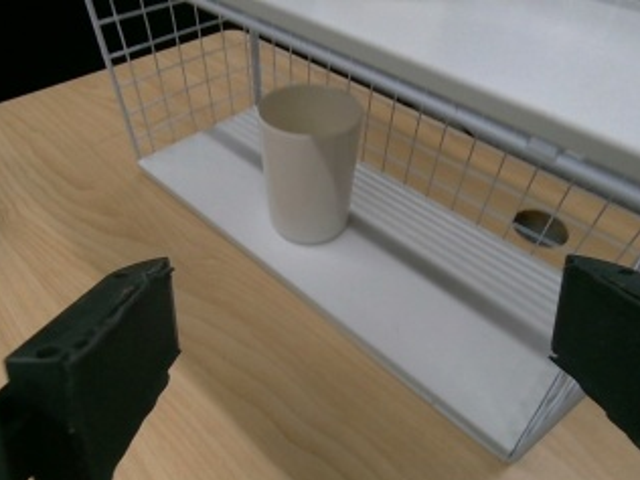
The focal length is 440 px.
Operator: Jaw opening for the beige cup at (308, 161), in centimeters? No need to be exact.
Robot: roughly 7 centimeters
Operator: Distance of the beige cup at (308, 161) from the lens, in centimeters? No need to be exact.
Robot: roughly 29 centimeters
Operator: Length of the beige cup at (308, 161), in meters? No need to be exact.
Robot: roughly 0.12 meters
